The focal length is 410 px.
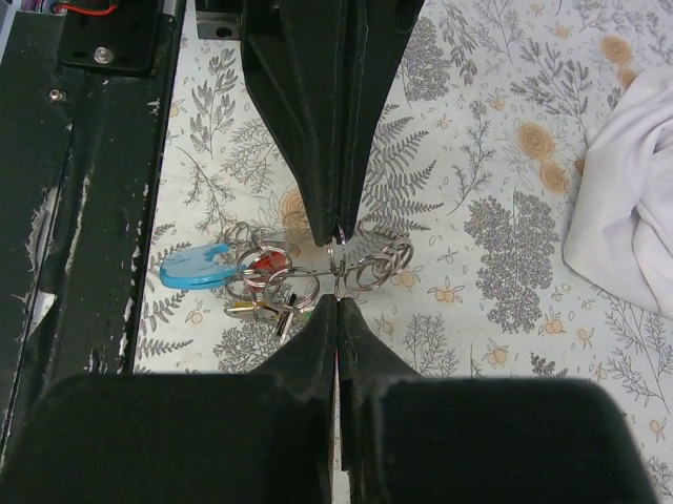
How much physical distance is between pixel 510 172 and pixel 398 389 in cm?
38.4

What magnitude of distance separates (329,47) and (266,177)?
0.222 meters

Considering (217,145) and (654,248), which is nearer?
(217,145)

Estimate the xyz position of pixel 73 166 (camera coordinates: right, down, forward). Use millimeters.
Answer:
(-200, -68, 305)

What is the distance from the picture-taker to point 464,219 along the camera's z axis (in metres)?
0.351

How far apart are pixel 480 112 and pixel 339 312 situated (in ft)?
1.093

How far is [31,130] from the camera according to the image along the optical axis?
1.005 ft

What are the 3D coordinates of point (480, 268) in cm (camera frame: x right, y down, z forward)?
(11.5, 1.0, 34.0)

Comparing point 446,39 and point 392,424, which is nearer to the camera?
point 392,424

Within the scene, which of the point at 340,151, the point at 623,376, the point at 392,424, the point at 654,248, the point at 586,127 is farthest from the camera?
the point at 586,127

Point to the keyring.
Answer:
[339,263]

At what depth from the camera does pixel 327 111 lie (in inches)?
5.00

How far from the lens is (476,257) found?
342 millimetres

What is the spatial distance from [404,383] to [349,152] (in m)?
0.112

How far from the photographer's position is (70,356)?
0.267 metres

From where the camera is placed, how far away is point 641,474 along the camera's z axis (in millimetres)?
30

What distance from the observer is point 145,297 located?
287 mm

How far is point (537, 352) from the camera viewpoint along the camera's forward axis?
32.6 centimetres

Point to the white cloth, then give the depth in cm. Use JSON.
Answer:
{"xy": [631, 210], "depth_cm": 33.7}

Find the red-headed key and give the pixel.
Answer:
[271, 259]
